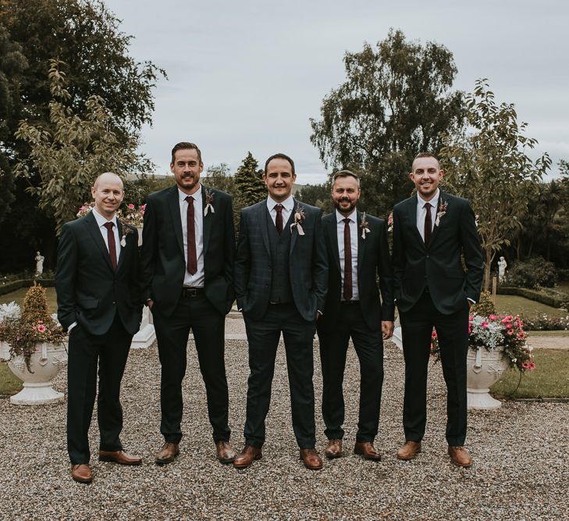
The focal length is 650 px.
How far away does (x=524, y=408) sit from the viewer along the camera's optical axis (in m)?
6.34

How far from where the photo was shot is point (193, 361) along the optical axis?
882 cm

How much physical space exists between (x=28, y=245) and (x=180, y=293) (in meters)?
30.2

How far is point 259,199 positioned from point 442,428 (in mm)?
42269

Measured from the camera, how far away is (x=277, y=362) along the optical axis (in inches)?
346

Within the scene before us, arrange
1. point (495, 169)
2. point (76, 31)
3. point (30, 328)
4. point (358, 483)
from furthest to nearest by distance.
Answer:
1. point (76, 31)
2. point (495, 169)
3. point (30, 328)
4. point (358, 483)

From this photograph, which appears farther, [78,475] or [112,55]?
[112,55]

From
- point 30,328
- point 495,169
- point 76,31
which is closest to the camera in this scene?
point 30,328

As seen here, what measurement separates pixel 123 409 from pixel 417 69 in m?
26.8

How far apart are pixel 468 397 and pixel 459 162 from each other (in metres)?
7.77

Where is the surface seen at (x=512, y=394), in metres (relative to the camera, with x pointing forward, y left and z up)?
(6.77, -2.38, -1.40)

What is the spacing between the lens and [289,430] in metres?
5.46

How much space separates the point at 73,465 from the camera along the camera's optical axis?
4285 mm

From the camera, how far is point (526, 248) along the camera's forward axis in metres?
35.2

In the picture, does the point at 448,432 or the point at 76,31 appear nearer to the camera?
the point at 448,432

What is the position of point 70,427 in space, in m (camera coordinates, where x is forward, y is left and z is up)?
(4.35, 1.44, -1.12)

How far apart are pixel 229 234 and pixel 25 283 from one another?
23615mm

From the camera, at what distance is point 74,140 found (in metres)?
12.9

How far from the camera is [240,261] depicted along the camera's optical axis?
458 centimetres

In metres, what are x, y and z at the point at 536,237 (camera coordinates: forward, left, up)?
(34.34, -13.38, 1.20)

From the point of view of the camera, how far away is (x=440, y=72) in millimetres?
29906

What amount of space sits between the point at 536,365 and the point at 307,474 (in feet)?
17.5

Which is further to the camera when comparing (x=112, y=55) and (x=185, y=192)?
(x=112, y=55)
